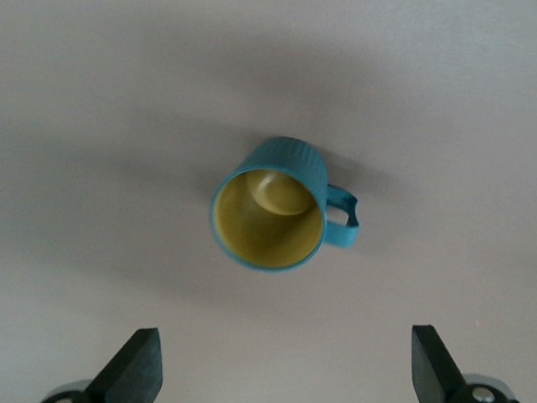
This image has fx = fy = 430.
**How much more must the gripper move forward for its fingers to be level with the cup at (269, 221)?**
about 22.6cm

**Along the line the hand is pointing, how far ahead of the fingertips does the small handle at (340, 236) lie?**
about 18.1cm

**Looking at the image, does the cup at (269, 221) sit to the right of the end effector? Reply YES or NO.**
NO

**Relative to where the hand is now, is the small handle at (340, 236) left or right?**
right

